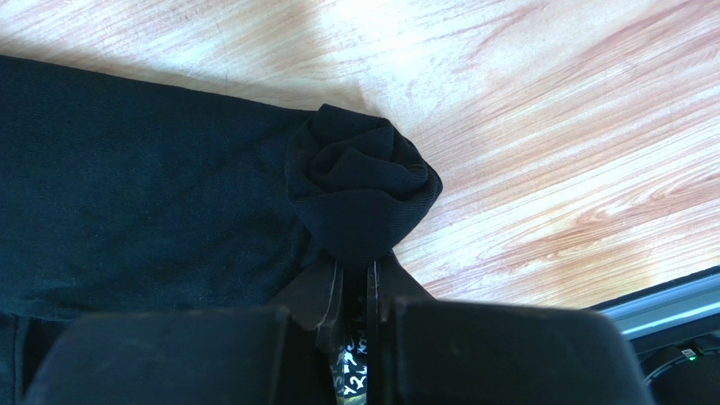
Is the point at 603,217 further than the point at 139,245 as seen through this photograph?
Yes

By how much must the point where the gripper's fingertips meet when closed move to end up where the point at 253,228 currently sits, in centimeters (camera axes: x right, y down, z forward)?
(-4.5, -0.5, 1.4)

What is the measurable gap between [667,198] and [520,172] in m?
0.09

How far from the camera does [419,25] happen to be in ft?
0.43

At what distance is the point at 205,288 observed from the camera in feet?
0.58

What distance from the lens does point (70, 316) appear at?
17.2 cm

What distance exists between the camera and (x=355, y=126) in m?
0.14

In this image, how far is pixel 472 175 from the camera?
0.17 m

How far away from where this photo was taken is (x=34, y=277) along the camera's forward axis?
0.525 feet

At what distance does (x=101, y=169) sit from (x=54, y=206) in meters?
0.03

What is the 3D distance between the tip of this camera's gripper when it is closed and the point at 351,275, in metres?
0.05

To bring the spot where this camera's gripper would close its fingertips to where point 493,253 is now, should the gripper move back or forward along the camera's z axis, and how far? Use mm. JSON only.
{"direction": "forward", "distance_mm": 46}

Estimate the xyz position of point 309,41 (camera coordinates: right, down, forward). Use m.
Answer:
(-0.017, -0.057, 0.130)

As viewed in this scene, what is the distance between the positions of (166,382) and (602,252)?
234mm

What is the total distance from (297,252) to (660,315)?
0.25m

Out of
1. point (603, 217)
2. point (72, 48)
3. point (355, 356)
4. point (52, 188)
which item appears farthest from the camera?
point (603, 217)

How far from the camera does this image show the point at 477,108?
0.495ft

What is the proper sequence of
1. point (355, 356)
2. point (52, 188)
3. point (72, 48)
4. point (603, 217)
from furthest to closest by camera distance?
point (603, 217), point (52, 188), point (72, 48), point (355, 356)

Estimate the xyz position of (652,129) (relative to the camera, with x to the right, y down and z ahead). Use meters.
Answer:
(0.137, -0.033, 0.165)

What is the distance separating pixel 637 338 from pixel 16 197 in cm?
36.1

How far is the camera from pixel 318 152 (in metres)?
0.13

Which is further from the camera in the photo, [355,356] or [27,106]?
[27,106]

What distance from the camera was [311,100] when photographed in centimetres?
14.2

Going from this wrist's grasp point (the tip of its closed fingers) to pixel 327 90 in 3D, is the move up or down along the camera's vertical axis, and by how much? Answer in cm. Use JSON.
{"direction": "up", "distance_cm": 6.0}

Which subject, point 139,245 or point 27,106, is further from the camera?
point 139,245

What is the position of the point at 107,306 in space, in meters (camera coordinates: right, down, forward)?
(-0.120, 0.051, 0.174)

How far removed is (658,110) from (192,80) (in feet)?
0.65
